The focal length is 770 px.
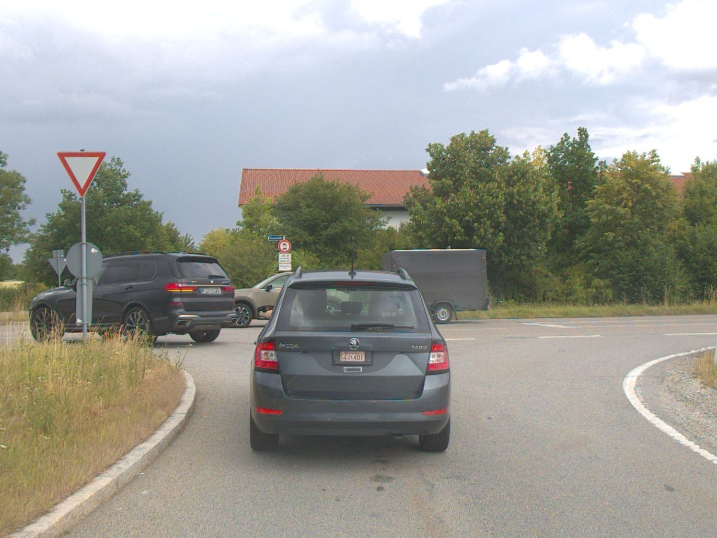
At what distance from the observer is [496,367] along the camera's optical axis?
1166 centimetres

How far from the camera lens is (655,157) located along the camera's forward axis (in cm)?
3854

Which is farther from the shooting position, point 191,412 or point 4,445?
point 191,412

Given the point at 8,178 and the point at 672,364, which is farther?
the point at 8,178

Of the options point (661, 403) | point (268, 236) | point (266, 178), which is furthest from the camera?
point (266, 178)

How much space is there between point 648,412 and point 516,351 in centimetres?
574

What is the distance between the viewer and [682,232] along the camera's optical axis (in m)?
39.2

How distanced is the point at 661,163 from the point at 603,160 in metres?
5.80

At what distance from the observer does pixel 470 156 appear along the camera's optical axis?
36.5 meters

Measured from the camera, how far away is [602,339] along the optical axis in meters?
15.8

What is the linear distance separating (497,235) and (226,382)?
2636 centimetres

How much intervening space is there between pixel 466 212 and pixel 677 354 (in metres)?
22.9

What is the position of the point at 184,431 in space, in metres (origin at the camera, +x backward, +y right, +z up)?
(-6.97, -1.56, -1.39)

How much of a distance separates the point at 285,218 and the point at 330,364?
38257 millimetres

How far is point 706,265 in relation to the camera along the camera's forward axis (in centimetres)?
3727

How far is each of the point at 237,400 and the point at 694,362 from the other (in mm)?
7433

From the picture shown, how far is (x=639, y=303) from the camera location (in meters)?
30.3

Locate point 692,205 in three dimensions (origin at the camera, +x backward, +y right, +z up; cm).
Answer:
(-4216, 1840, 331)

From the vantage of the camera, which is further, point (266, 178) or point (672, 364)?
point (266, 178)

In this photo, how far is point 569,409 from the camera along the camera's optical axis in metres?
8.45

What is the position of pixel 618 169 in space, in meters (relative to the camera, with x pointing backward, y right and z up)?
(-39.23, 13.27, 4.85)

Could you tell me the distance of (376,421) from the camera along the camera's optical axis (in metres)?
5.56

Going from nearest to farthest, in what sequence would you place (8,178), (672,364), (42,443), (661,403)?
(42,443)
(661,403)
(672,364)
(8,178)
